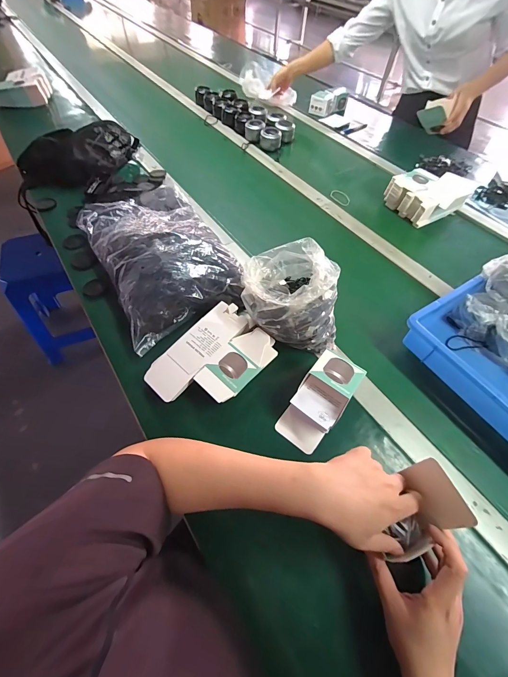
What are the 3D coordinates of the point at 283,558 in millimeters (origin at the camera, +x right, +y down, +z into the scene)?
(41, 306, 426)

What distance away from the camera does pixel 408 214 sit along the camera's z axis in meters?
0.890

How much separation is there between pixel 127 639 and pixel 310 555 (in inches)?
12.04

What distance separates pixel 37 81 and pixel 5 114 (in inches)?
7.32

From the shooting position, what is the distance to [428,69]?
1.112m

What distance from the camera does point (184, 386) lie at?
0.526 metres

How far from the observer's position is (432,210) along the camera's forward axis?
0.844 m

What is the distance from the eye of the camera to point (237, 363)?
53.1 centimetres

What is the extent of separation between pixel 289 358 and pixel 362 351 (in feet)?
0.585

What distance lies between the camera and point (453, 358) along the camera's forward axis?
0.520 meters

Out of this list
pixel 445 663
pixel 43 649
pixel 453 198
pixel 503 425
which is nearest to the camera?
pixel 43 649

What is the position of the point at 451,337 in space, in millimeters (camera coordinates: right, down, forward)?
(409, -3, 633)

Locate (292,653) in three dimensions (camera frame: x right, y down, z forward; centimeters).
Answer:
(4.7, 38.1, 37.1)

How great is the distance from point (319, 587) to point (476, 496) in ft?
0.896

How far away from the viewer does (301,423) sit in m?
0.528

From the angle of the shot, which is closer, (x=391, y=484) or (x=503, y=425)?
(x=391, y=484)

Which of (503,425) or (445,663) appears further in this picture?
(503,425)

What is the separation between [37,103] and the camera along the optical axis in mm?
1215

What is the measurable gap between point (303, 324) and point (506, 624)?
469 mm

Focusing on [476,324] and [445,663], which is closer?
[445,663]

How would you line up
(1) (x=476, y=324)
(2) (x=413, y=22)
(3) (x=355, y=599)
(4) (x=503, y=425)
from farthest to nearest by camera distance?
(2) (x=413, y=22)
(1) (x=476, y=324)
(4) (x=503, y=425)
(3) (x=355, y=599)

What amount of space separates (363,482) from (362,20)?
155.9 cm

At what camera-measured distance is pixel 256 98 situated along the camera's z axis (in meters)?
1.357
